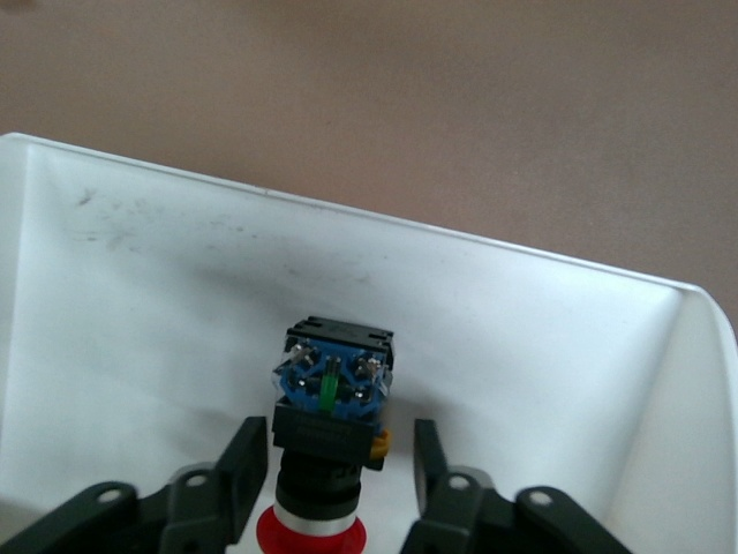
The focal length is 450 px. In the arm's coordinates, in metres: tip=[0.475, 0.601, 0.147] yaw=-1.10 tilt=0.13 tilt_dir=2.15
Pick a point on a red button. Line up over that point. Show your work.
Red button: pixel (329, 433)
Where the gripper would land: (342, 441)
Error right in the image ≈ 0.001 m
Error up in the image ≈ 0.015 m
Image right, in the arm's axes = (cos(yaw), sin(yaw)) = (cos(-1.10), sin(-1.10)) = (0.454, -0.891)
Image up, in the arm's axes = (-sin(yaw), cos(yaw)) = (0.891, 0.454)
Move = error right · image right + error up · image up = 0.001 · (0.454, -0.891) + 0.015 · (0.891, 0.454) = (0.014, 0.006) m
New position = tip + move = (0.475, 0.601) + (0.014, 0.006) = (0.489, 0.607) m
Length of the move = √(0.014² + 0.006²) = 0.015 m
Lined up already (within 0.02 m)? 0.015 < 0.02, so yes
